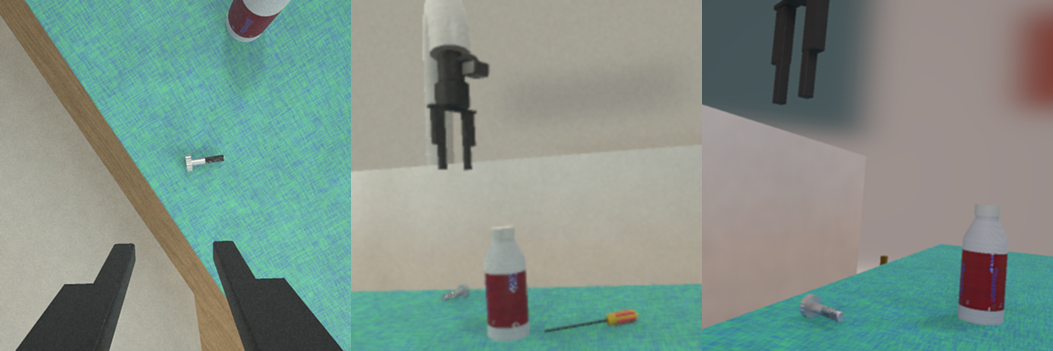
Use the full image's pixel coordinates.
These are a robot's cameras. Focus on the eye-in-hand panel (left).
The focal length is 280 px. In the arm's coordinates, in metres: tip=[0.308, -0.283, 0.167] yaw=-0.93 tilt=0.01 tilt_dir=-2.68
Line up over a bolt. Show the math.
Bolt: pixel (201, 160)
Where the gripper would land: (172, 184)
Gap right in the picture ≈ 0.040 m
Gap up in the picture ≈ 0.035 m
Picture right, in the arm's axes = (cos(yaw), sin(yaw)) = (cos(-0.93), sin(-0.93)) = (0.598, -0.802)
Picture up, in the arm's axes = (-sin(yaw), cos(yaw)) = (0.802, 0.598)
Move = gap right × picture right + gap up × picture up = 0.040 × (0.598, -0.802) + 0.035 × (0.802, 0.598) = (0.052, -0.011) m
Goal = tip + move = (0.308, -0.283) + (0.052, -0.011) = (0.360, -0.294) m
Length of the move = √(0.052² + (-0.011)²) = 0.053 m
Lined up before moving (within 0.02 m)? 0.053 ≥ 0.02, so no
